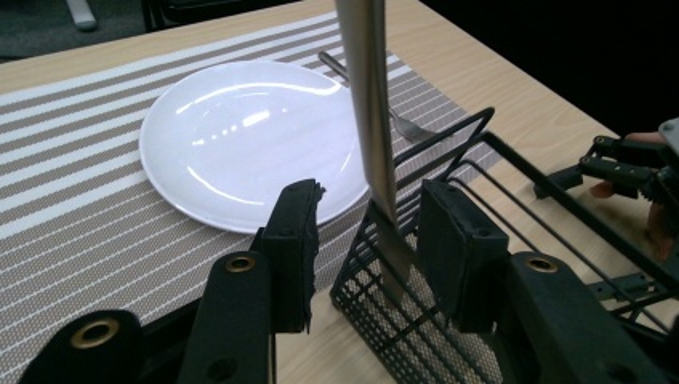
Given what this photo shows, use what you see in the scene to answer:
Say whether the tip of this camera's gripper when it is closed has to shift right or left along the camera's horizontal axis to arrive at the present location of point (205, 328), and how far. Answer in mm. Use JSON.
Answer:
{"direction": "left", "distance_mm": 31}

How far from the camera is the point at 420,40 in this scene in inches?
18.12

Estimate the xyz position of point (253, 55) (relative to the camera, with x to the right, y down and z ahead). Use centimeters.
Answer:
(-9.6, -15.4, 38.9)

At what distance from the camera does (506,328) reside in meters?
0.07

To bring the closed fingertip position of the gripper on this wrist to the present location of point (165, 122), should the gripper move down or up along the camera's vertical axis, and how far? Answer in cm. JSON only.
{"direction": "up", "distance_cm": 6.7}

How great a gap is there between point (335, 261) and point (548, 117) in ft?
1.04

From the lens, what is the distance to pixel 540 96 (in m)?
0.43

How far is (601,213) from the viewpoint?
0.33m

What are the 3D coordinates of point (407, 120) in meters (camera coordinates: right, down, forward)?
(0.070, -0.074, 0.357)

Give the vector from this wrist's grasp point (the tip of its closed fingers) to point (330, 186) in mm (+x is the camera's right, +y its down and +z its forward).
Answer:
(-17, -12, 174)

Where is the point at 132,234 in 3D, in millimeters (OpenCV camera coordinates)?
(-147, 30, 245)

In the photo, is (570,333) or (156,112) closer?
(570,333)

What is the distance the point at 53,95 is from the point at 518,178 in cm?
43.8

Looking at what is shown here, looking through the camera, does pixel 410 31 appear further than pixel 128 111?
Yes

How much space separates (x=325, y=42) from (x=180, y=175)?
0.25 meters

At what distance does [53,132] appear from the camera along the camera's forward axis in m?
0.29

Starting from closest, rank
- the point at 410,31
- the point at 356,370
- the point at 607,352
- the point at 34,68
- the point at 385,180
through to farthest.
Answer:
the point at 607,352
the point at 385,180
the point at 356,370
the point at 34,68
the point at 410,31

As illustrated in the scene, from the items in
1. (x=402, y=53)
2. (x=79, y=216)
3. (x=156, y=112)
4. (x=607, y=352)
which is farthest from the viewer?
(x=402, y=53)

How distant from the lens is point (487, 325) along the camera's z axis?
0.08 m

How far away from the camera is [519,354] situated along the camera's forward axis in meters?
0.07

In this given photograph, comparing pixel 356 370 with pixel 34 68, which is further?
pixel 34 68

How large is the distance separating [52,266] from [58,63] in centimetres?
22.5

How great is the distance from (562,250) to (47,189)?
41.3 centimetres

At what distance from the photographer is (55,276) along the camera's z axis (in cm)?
22.1

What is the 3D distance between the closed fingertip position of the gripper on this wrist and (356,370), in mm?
147

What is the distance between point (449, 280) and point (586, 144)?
39.8 centimetres

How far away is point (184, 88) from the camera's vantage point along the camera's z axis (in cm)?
31.7
